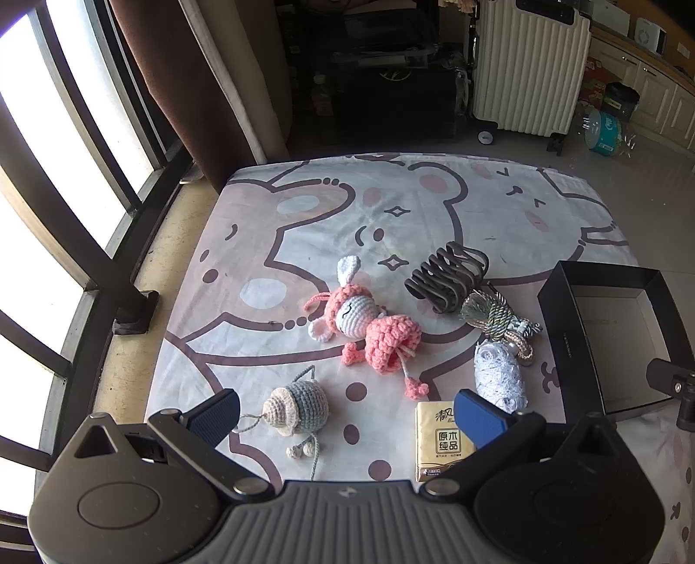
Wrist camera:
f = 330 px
From the surface at (492, 139), how far is the surface at (185, 306)?
A: 21.0 in
B: 121.5 in
C: 67.7 in
D: 37.7 in
D: 37.7 in
What's the straight distance from the surface at (397, 431) over to the surface at (107, 388)?
A: 17.5 in
B: 36.9 in
A: 17.5 in
Quick check: how far is the surface at (217, 342) from the surface at (203, 348)?
A: 1.8 in
B: 0.4 in
C: 0.8 in
D: 0.2 in
C: 0.8 in
What depth would a depth sensor at the camera report for the surface at (492, 139)?
A: 56.6 in
B: 32.5 in
B: 32.5 in
What depth would a depth sensor at the camera report for the surface at (217, 342)?
A: 3.7 in
B: 5.9 in
C: 9.2 in
D: 14.6 in
D: 14.6 in
